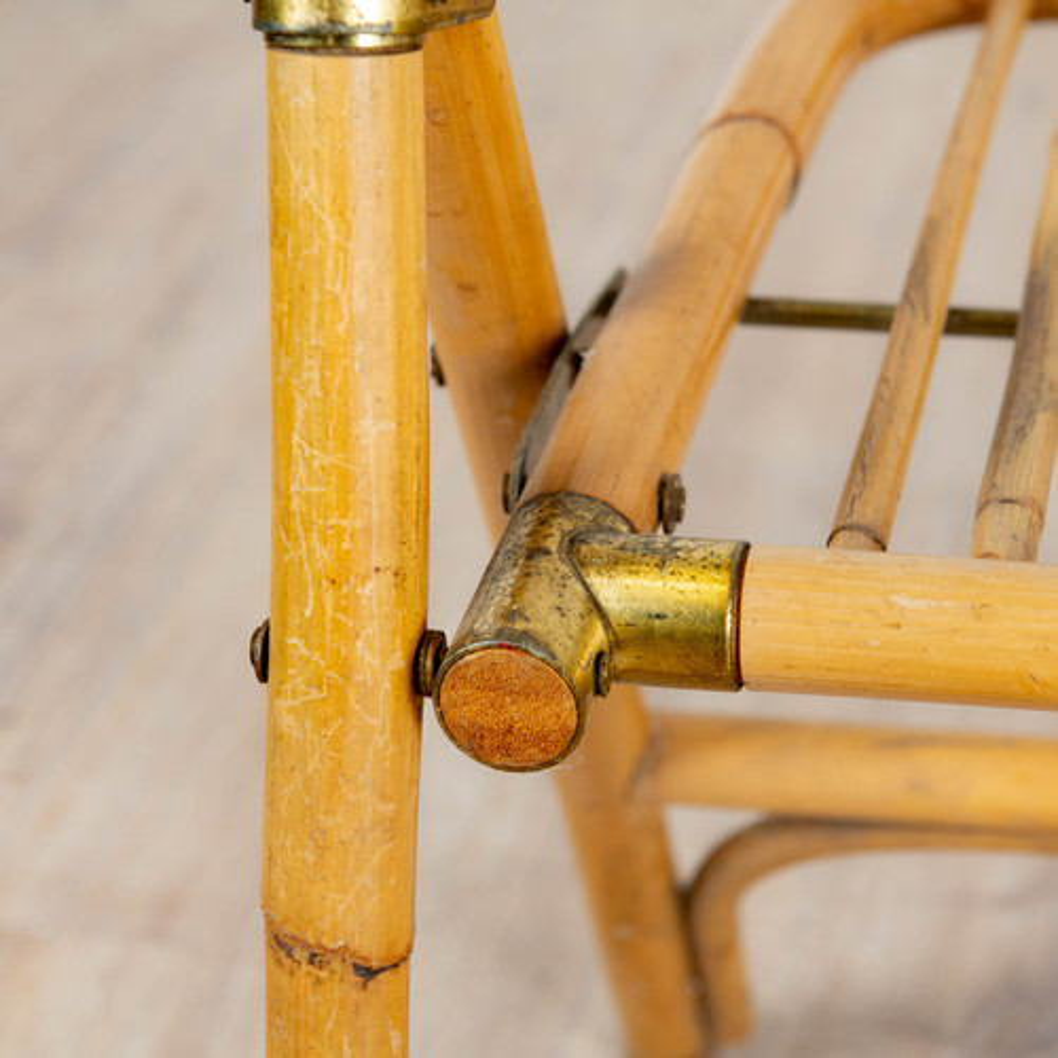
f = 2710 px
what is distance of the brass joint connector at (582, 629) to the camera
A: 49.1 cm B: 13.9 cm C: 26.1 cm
A
